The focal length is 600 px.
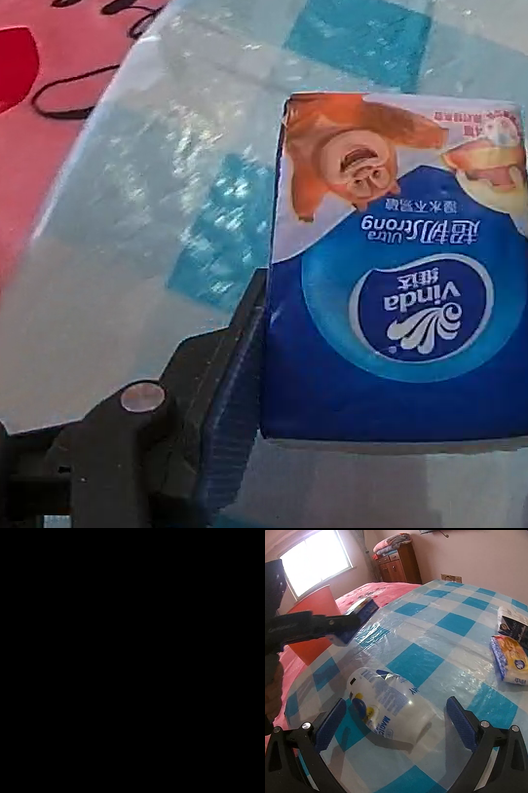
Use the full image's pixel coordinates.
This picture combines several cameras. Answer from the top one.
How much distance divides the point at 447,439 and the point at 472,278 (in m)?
0.03

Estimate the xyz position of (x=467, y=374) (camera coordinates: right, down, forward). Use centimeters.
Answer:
(3.5, 2.1, 10.2)

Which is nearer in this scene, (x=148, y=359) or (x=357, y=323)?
(x=357, y=323)

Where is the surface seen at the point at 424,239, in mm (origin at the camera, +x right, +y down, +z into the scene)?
(30, -4, 109)

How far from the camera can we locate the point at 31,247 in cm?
17.6

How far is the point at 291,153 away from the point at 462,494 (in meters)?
0.11

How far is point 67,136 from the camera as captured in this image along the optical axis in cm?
33.8

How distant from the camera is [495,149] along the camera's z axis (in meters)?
0.11

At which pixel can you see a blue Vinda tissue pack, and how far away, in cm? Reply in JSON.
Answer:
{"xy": [407, 265], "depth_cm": 10.8}

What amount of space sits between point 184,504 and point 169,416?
15mm

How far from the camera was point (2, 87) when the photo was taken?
35.2cm

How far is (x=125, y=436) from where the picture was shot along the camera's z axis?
0.08m

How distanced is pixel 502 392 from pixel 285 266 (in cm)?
4.6

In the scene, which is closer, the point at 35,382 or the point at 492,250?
the point at 492,250

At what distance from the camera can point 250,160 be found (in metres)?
0.20

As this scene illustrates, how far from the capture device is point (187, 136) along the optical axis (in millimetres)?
202

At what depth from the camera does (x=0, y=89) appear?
35.1cm

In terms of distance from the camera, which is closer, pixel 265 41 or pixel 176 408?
pixel 176 408
